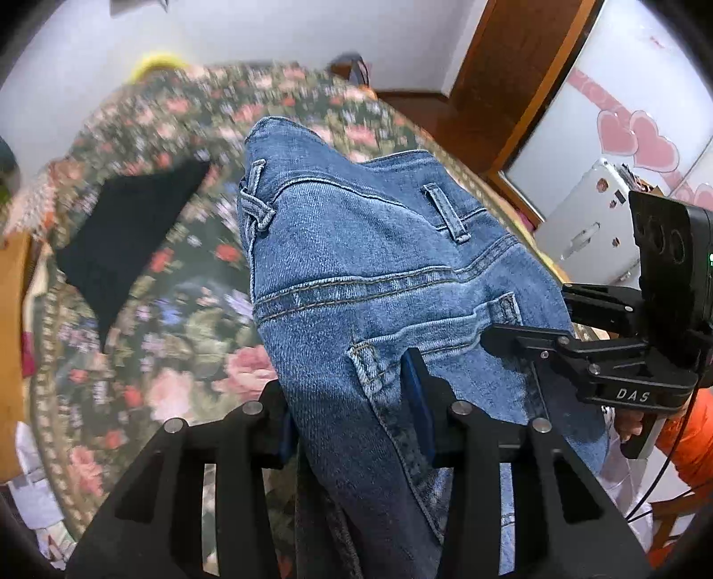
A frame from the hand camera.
Is the distance from the camera to the surface at [363, 228] smaller than the distance from the camera to the surface at [130, 305]? (yes/no)
Answer: yes
Does the surface at [232, 313] lie beyond 39 cm of the camera? (yes/no)
Answer: no
What depth would a depth sensor at the camera report for the surface at [511, 121]? Tell me briefly.
Answer: Around 146.1 cm.
